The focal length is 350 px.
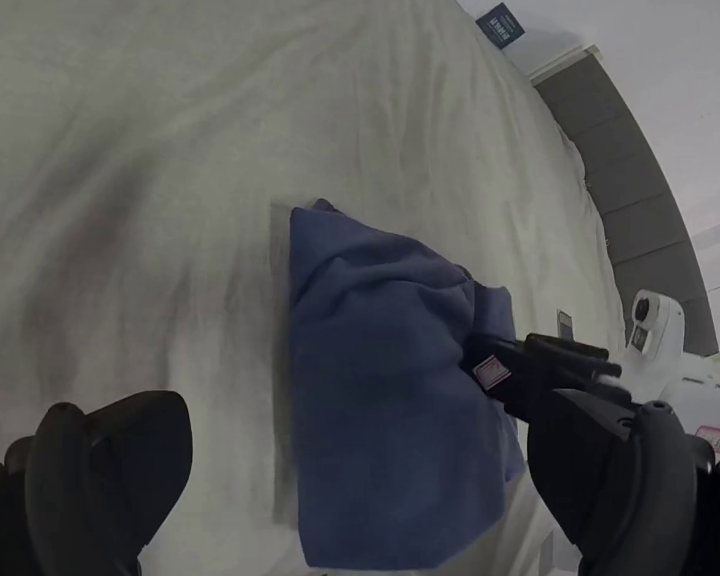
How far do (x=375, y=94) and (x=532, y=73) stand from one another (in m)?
1.324

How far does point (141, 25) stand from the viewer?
129 mm

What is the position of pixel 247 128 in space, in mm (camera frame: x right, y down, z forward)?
(-62, -86, 171)

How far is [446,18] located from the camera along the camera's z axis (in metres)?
0.553

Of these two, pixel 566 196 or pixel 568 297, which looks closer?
pixel 568 297

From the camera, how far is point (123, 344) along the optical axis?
4.43 inches

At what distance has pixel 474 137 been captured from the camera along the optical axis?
40.9 cm

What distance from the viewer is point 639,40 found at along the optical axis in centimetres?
88.7

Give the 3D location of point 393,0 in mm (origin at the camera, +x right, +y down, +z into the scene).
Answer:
(49, -404, 379)

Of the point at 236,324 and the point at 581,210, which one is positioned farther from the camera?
the point at 581,210

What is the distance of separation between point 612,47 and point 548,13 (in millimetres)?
385

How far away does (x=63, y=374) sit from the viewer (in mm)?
94

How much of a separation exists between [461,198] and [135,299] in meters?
0.300

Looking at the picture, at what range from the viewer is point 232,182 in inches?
6.27

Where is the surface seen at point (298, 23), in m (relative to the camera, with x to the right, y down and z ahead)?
(-0.050, -0.208, 0.220)

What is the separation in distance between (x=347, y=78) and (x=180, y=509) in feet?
0.973

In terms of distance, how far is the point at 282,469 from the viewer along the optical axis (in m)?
0.147

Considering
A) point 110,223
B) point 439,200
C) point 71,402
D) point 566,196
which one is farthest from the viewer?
point 566,196

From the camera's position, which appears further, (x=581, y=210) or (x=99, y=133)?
(x=581, y=210)

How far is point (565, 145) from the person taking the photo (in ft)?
3.091

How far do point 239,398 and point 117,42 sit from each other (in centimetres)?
18.7

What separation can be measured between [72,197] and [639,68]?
75.46 inches

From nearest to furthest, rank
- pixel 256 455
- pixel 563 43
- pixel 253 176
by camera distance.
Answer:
pixel 256 455 < pixel 253 176 < pixel 563 43
